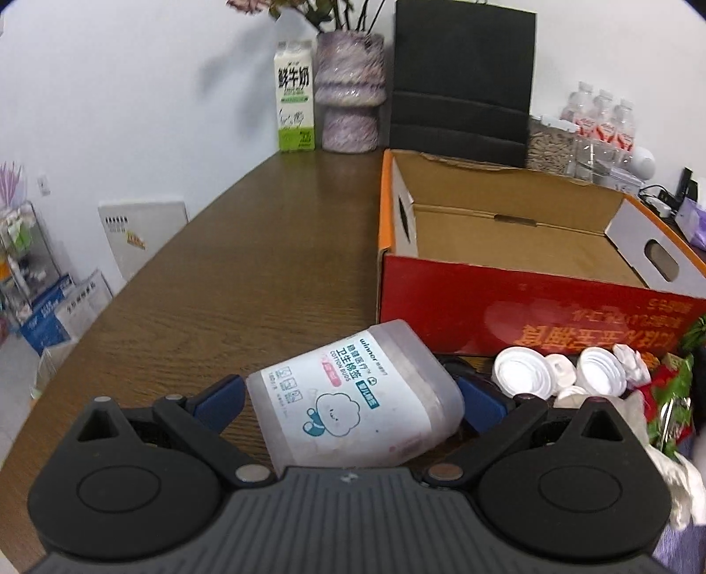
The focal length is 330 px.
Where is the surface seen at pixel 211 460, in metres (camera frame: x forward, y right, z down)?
(0.062, -0.031, 0.037)

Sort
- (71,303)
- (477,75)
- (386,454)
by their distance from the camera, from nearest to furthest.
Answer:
(386,454) → (477,75) → (71,303)

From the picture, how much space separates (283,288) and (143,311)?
0.123 meters

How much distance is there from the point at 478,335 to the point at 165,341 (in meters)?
0.213

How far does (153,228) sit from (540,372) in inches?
42.04

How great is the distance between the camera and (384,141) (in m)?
0.604

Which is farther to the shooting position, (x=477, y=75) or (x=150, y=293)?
(x=477, y=75)

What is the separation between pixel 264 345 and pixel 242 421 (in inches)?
2.32

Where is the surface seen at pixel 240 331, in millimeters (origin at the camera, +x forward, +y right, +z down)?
(222, -77, 25)

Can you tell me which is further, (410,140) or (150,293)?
(410,140)

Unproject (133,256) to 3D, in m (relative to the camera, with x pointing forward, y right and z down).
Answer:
(0.990, -0.773, -0.139)

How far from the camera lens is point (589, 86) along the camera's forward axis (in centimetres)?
44.3

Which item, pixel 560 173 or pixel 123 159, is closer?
pixel 560 173

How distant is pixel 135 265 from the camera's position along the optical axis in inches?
39.85

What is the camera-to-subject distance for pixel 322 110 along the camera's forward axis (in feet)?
1.865

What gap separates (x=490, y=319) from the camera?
0.176 m

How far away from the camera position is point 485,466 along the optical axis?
6.2cm

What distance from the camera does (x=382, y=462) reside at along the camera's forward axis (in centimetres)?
11.9

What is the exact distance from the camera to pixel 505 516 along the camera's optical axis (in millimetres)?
43

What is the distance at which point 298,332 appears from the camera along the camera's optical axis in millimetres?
222

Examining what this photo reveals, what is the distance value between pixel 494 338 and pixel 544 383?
42mm

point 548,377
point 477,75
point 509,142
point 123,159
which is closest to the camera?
point 548,377

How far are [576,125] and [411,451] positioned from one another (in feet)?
2.183
